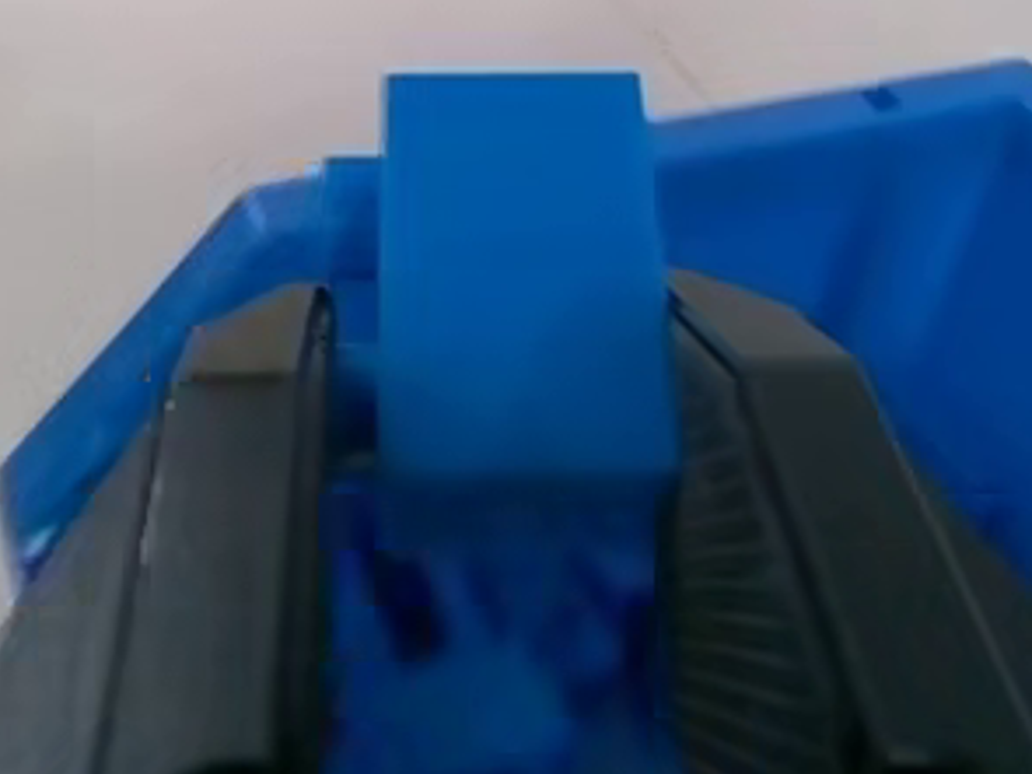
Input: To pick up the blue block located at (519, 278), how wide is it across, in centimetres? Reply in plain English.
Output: Roughly 1.8cm.
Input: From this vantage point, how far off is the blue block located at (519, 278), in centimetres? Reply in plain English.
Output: I'd say 9.0cm.
